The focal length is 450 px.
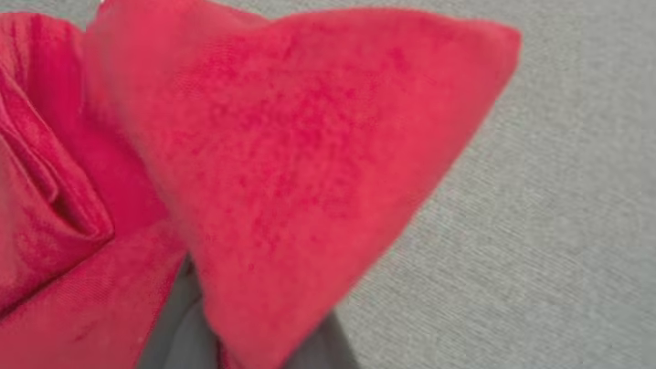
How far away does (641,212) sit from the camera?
247 mm

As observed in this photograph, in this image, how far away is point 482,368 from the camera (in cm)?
20.6

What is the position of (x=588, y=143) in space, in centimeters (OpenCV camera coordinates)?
(12.8, -2.1, 25.3)

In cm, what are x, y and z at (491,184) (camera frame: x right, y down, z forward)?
(7.5, 0.0, 23.2)

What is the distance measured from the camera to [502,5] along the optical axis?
0.900ft

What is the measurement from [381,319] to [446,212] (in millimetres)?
58

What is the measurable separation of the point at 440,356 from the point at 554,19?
0.20m

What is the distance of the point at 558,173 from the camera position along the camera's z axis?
24.3cm

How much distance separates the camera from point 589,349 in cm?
21.9

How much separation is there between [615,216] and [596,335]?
0.06 m

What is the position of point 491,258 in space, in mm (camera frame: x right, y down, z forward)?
(71, 33, 221)

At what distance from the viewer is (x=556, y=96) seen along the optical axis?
10.19 inches

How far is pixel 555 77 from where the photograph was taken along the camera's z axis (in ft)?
0.86

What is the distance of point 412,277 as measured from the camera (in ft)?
0.69

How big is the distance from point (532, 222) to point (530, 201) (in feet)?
0.03

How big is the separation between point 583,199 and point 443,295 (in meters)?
0.09

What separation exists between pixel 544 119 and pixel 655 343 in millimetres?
111

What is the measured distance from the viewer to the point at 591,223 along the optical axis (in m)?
0.24
